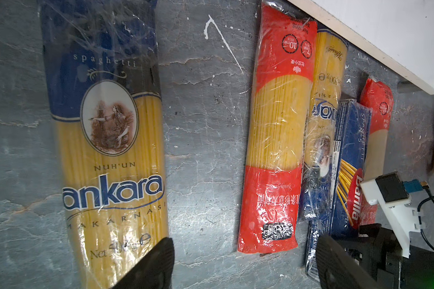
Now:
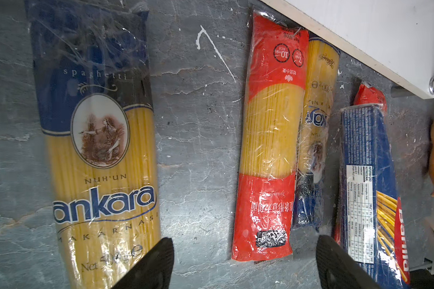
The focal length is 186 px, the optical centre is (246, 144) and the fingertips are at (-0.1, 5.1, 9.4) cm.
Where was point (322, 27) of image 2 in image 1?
[332, 17]
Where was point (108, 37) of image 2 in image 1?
[118, 23]
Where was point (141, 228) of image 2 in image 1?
[149, 217]
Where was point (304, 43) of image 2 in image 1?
[313, 35]
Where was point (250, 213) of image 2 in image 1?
[256, 205]
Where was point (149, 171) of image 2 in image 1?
[157, 160]
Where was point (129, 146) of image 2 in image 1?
[137, 134]
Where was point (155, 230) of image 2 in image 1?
[162, 220]
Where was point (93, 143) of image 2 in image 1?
[102, 130]
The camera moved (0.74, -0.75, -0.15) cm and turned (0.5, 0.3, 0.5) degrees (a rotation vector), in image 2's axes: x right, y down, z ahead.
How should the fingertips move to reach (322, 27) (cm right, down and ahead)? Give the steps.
Same point in image 1: (332, 17)
Lens distortion: small
With the camera's turn undone = (332, 17) rotated by (-0.5, -0.3, -0.5) degrees = (329, 19)
Disparity in y = 19 - 27 = -8 px, too small to triangulate
Depth ≈ 21.4 cm
Right of the camera ≈ 8.8 cm
Down from the camera ≈ -12.6 cm
Offset = (right, down, depth) - fingertips = (8.8, -12.6, 21.4) - (-0.1, 5.1, 9.4) = (8.9, -17.7, 12.0) cm
Would closing now pinch that exact spot? no
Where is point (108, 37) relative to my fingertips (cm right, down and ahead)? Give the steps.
Same point in image 1: (118, 23)
Lens distortion: small
With the camera's turn undone = (118, 23) rotated by (-0.5, -0.3, -0.5) degrees = (116, 26)
Disparity in y = 26 - 37 = -11 px
Pixels from centre = 26 - 144 = -118 px
Depth = (focal length · move down - pixels from centre · move ahead) / disparity = (186 · (-0.75) - (-118) · (-0.15)) / (-11) = (-139.5 - 17.7) / (-11) = -157.2 / (-11) = 14.3 cm
Right of the camera ≈ -10.6 cm
Down from the camera ≈ -7.6 cm
Offset = (right, down, depth) - fingertips = (-10.6, -7.6, 14.3) - (-0.1, 5.1, 9.4) = (-10.5, -12.7, 4.9) cm
Would closing now pinch that exact spot? no
